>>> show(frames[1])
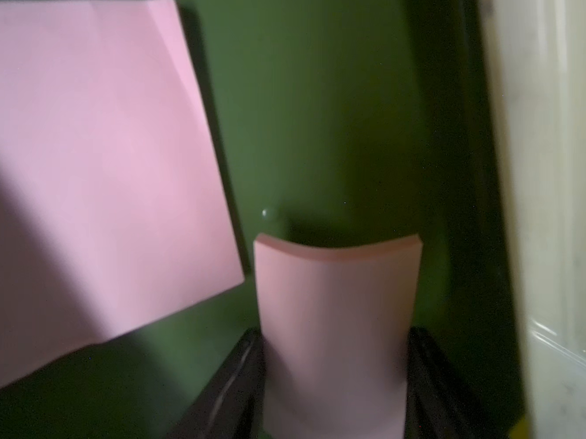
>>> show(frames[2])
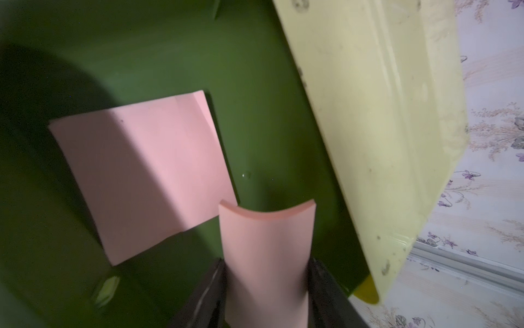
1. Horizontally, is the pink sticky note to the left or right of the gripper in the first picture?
Left
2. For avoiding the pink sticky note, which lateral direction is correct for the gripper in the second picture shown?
Right
